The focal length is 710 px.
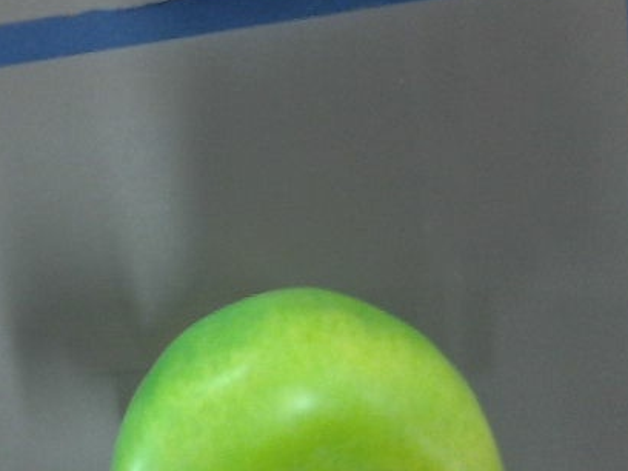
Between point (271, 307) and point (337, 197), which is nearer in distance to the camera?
point (271, 307)

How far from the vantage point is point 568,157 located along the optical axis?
0.19 metres

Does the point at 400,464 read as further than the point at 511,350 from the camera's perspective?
No

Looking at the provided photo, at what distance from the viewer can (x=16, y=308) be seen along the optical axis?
175 mm

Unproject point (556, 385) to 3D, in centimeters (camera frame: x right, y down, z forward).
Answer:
(6.4, 4.0, 19.4)

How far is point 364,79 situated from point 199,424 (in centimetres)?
9.5

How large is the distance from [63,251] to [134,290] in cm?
2.0

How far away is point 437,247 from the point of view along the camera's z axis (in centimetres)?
18.6

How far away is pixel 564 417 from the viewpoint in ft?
0.64

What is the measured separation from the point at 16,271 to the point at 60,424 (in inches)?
1.63

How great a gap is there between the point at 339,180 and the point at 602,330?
3.18 inches

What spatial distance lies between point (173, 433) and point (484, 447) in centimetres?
6.0

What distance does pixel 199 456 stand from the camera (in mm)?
127

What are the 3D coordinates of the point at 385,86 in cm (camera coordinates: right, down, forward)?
(1.8, -3.7, 18.0)

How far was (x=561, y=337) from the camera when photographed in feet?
0.63

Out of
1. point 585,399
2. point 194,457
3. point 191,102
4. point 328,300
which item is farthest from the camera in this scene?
point 585,399

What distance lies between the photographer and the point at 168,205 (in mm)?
177

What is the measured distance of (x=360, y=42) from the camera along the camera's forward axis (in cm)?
17.8

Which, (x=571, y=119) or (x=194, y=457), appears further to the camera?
(x=571, y=119)

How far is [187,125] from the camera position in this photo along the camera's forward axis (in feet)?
0.57

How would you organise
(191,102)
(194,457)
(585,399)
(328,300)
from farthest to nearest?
1. (585,399)
2. (191,102)
3. (328,300)
4. (194,457)

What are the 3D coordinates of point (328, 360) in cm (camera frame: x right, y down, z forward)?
(0.3, 2.3, 13.3)

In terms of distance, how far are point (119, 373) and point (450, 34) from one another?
0.12 m
